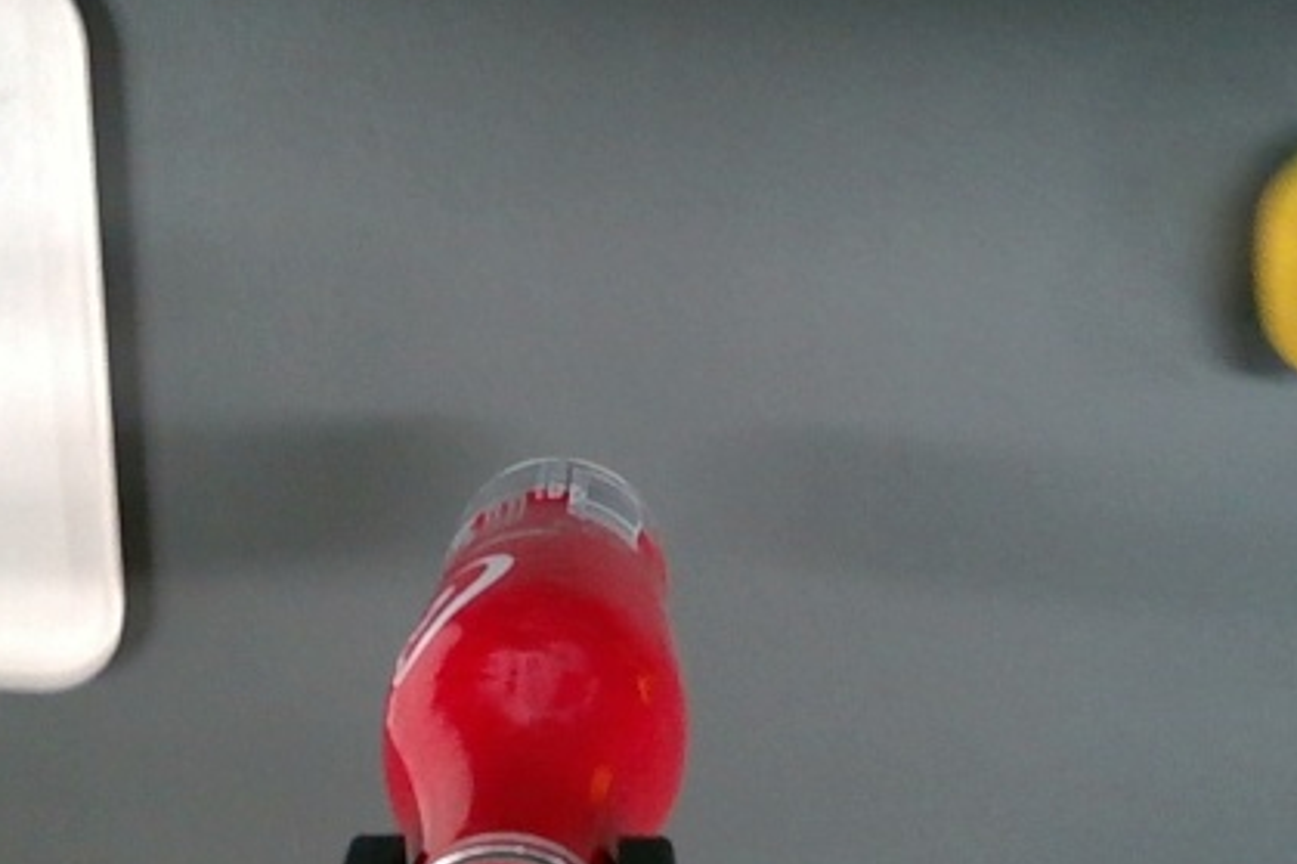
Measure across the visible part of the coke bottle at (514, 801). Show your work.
Physical size ≈ 4.1 cm
Edge pixels: (390, 800), (672, 803)
Size in the image = sqrt((672 - 390)^2 + (803 - 800)^2) = 282 px
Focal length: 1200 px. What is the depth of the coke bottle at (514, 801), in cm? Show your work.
Depth = focal length * physical size / size in the image = 1200 * 4.1 / 282 = 17.4 cm
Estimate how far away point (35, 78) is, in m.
0.387
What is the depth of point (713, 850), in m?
0.497
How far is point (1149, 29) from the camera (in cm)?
39.1
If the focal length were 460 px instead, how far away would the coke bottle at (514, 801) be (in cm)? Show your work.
Depth = focal length * physical size / size in the image = 460 * 4.1 / 282 = 6.7 cm
